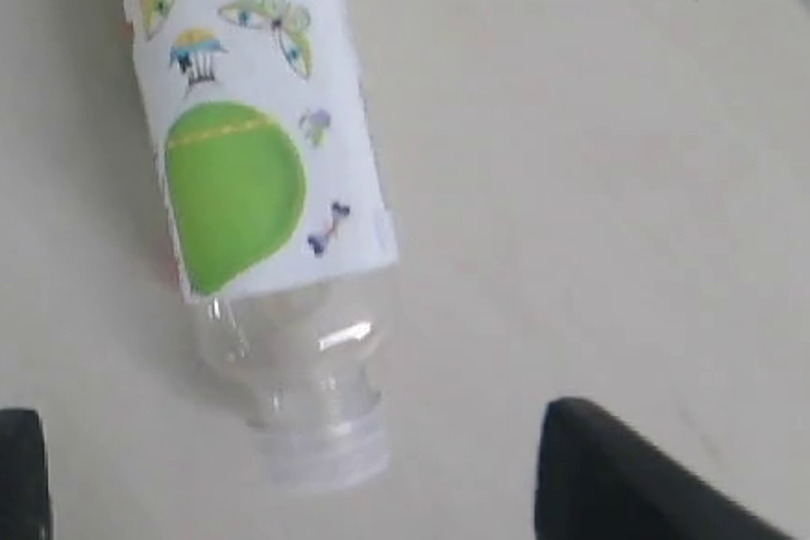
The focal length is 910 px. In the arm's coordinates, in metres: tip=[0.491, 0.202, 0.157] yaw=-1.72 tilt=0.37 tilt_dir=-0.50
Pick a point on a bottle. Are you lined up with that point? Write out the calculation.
Bottle: pixel (245, 60)
Going straight down, the gripper lands at: (214, 335)
Gap right in the picture ~ 0.006 m
Gap up in the picture ~ 0.075 m
Picture right, in the arm's axes = (cos(yaw), sin(yaw)) = (cos(-1.72), sin(-1.72)) = (-0.149, -0.989)
Picture up, in the arm's axes = (-sin(yaw), cos(yaw)) = (0.989, -0.149)
Move = gap right * picture right + gap up * picture up = 0.006 * (-0.149, -0.989) + 0.075 * (0.989, -0.149) = (0.073, -0.017) m
Target = tip + move = (0.491, 0.202) + (0.073, -0.017) = (0.564, 0.185) m
Distance to move = sqrt(0.073**2 + (-0.017)**2) = 0.075 m
Lined up (within 0.02 m)? 0.075 >= 0.02, so no
